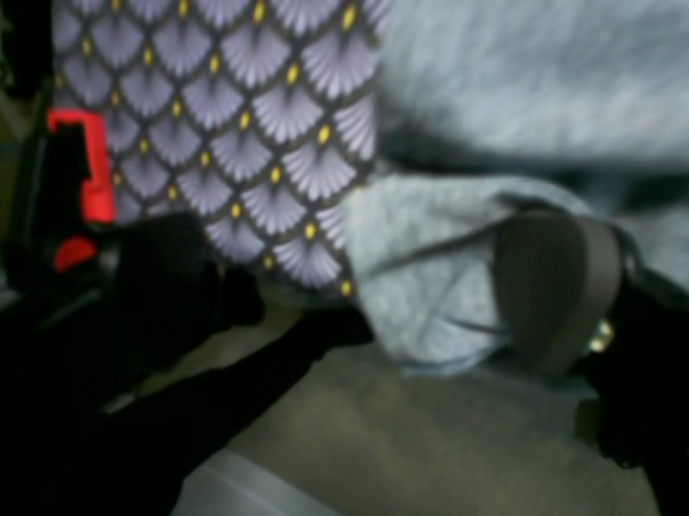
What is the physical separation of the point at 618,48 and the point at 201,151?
0.161 metres

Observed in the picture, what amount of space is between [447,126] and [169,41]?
141 millimetres

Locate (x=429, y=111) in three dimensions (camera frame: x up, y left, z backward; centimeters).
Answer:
(3.9, -2.3, -10.4)

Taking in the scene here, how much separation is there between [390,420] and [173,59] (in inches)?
40.39

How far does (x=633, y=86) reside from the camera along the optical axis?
91 millimetres

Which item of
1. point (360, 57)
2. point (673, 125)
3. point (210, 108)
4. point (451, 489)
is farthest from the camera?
point (451, 489)

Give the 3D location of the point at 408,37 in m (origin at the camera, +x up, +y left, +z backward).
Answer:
(0.055, -0.016, -0.098)

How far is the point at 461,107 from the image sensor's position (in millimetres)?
101

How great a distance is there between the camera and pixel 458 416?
952mm

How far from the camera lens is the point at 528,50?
92 millimetres

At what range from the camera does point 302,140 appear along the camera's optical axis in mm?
159

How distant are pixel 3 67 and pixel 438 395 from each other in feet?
4.126

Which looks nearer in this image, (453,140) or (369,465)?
(453,140)

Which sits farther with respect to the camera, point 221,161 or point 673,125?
point 221,161

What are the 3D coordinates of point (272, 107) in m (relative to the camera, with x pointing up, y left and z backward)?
(0.062, 0.029, -0.162)

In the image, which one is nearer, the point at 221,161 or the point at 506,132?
the point at 506,132

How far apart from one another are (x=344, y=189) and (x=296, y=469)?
127.6cm

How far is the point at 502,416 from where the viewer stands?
907 millimetres

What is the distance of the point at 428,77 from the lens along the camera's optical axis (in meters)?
0.100

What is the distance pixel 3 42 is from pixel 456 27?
1122 mm

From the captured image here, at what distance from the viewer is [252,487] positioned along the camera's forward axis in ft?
3.810

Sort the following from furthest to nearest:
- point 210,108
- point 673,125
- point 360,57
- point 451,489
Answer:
1. point 451,489
2. point 210,108
3. point 360,57
4. point 673,125

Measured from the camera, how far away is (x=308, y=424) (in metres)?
1.155
